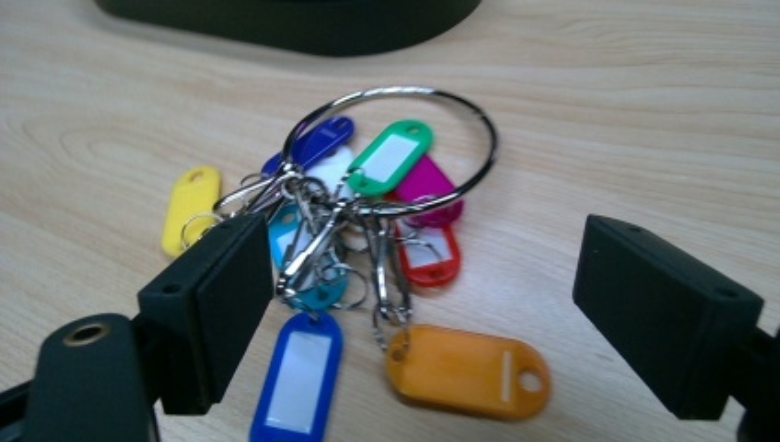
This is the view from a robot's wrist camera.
Q1. What is the true length of the orange tag @ column 475, row 372, not its size in pixels? [inches] Round it.
A1. 2 inches

Q2. From the camera, how far is the orange tag @ column 475, row 372? [inches] Round it.
A2. 5 inches

Q3. Could you tell me whether the orange tag @ column 475, row 372 would fit into a gap 1.6 inches wide? Yes or no?
A3. Yes

Q4. Tell me how far into the scene the blue tag @ column 291, row 415 sits, measured from the camera. [inches] Round it.
A4. 5 inches

